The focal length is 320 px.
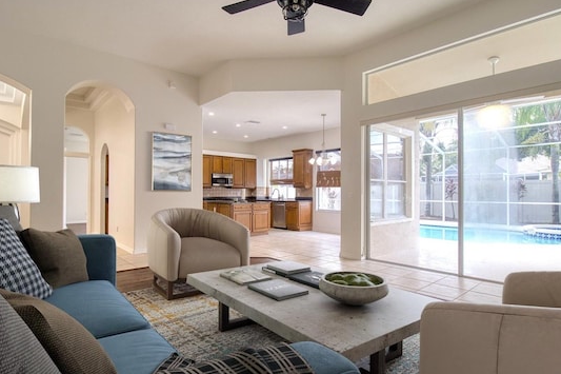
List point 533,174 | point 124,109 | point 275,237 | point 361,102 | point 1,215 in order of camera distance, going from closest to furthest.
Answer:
point 1,215 < point 533,174 < point 361,102 < point 124,109 < point 275,237

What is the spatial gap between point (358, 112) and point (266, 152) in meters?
5.46

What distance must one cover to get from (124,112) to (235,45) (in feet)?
7.94

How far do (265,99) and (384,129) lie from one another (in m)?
2.01

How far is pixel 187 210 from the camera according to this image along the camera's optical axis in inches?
143

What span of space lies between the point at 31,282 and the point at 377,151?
4.50 metres

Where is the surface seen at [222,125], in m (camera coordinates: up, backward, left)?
(1.44, -7.67, 1.37)

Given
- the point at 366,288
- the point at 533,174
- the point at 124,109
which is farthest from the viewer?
the point at 124,109

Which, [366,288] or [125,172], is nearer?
[366,288]

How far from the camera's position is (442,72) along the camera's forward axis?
13.4 ft

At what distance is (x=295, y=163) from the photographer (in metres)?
8.90

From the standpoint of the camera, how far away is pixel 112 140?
245 inches

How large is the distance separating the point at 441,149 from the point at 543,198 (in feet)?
5.65

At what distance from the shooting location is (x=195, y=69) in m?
5.46

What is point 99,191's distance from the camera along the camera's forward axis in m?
7.08

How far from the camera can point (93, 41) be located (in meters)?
4.52

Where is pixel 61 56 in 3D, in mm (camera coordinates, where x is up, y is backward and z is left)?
(1784, -4495, 2998)

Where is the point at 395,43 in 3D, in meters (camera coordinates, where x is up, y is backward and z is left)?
(1.91, -4.32, -1.54)

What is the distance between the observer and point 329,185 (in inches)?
327

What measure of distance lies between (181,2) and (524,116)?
12.9 feet

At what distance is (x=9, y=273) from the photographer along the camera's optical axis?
1.40m

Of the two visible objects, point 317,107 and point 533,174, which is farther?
point 317,107

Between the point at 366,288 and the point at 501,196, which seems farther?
the point at 501,196
